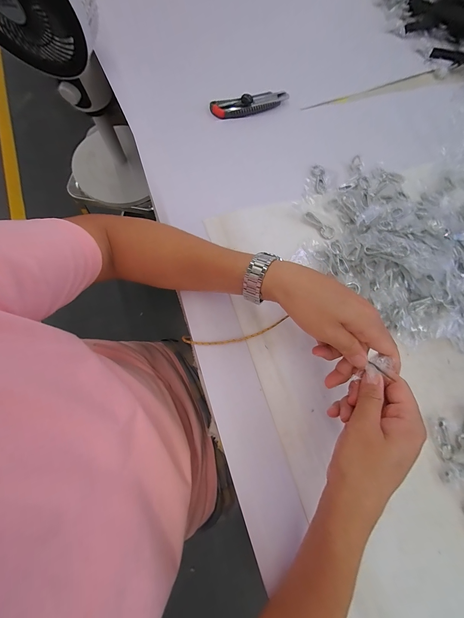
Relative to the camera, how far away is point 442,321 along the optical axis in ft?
1.111

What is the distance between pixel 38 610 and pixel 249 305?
0.311m

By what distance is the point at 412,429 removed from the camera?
225 mm

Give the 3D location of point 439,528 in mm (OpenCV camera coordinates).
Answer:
(258, 273, 310)

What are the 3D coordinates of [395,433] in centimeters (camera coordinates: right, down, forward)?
(14.6, 11.2, 22.4)

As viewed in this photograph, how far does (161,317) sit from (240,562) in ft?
3.311

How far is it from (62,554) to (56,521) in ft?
0.073

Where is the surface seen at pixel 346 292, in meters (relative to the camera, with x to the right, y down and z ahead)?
(0.111, -0.016, 0.243)

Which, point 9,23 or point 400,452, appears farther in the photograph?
point 9,23

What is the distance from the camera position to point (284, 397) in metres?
0.335

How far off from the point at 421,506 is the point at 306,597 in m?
0.196

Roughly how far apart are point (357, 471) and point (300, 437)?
4.21 inches

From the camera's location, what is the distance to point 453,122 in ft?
1.367

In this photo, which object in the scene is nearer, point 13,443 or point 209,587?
point 13,443

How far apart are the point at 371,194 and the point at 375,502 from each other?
1.423 feet

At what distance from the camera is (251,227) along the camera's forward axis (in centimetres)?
41.6

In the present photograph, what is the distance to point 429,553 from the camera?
0.999 feet

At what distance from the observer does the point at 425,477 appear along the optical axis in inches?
12.70

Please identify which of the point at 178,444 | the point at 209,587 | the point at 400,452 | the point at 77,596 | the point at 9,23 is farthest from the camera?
the point at 209,587

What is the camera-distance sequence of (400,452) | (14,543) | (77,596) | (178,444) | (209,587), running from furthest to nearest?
(209,587) > (178,444) > (400,452) > (77,596) > (14,543)

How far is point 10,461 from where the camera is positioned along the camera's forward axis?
16.2cm

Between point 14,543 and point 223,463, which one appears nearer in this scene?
point 14,543

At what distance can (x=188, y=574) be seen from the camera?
95.0 centimetres
